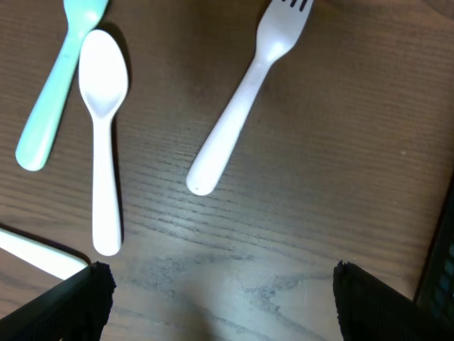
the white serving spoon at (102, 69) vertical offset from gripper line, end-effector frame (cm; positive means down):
-4.4
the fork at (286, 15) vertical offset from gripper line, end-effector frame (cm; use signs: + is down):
-7.5
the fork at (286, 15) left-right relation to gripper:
right
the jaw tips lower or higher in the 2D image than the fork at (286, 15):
lower
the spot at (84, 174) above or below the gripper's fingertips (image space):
above
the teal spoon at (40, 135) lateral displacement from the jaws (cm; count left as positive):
+12.5
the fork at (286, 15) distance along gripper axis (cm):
13.9
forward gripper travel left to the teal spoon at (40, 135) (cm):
13.1
